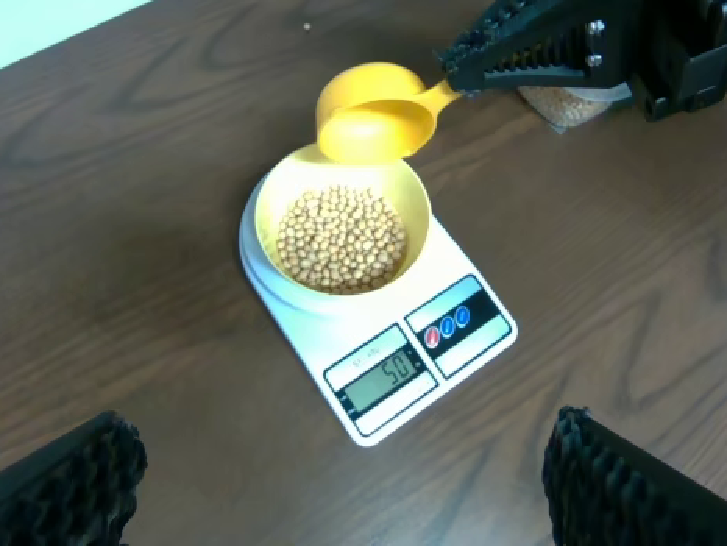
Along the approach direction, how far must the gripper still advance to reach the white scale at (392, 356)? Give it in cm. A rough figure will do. 24 cm.
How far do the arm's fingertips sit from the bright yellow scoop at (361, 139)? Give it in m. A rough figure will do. 0.21 m.
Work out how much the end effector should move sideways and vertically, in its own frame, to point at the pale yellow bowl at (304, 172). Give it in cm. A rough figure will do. 3 cm to the left, then 3 cm down.
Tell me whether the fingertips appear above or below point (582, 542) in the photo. Above.
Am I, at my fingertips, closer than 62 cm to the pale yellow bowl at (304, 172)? Yes.
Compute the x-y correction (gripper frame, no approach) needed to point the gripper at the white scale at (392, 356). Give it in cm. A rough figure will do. 3 cm to the right, then 15 cm down.
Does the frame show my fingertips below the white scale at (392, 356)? Yes.
